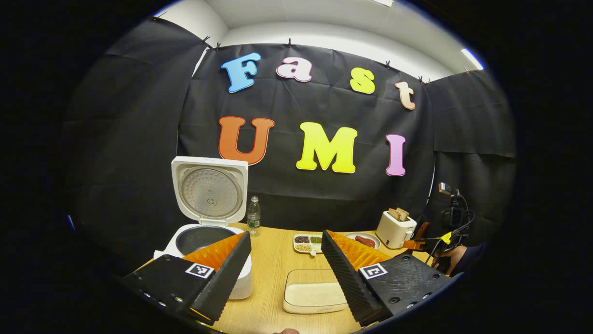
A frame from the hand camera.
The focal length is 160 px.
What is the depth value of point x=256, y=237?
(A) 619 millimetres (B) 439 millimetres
(A)
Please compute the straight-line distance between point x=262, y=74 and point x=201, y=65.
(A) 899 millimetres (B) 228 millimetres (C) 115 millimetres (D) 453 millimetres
(D)
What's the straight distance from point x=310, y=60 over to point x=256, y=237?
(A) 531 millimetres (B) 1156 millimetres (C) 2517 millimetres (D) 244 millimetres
(B)
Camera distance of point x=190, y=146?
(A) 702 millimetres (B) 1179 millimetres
(A)
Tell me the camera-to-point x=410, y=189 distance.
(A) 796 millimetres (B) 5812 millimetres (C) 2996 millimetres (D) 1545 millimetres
(A)
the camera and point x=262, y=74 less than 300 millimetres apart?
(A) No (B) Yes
(A)
